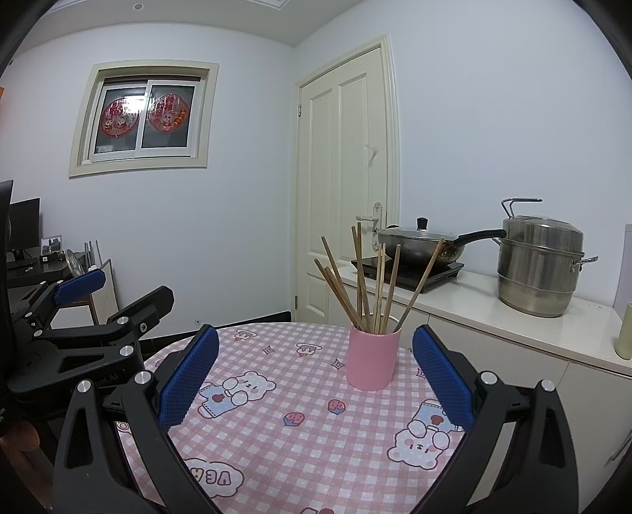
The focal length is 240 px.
Question: Estimate depth: the lidded wok at [419, 245].
Answer: 26.1 inches

Question: What is the Euclidean distance between the white door at [344, 190] and the spot at pixel [394, 191]?
Answer: 14.3 inches

Question: What is the distance between the camera and the white counter at [487, 312]?
Answer: 18.1 inches

Question: Measure how much further back the white door at [344, 190] is relative to the spot at pixel [456, 92].
Answer: 25.7 inches

Question: Checking: how far is the spot at pixel [394, 191] from my camera right now?
Answer: 43.8 inches

Question: Who is nearer to the camera, the pink checked cloth at [300, 431] or the pink cup at [372, 358]?
Answer: The pink checked cloth

Question: What's the range from the camera to the spot at pixel [298, 262]?
Answer: 73.7 inches

Question: Give me the depth of the spot at pixel [280, 381].
Answer: 14.3 inches

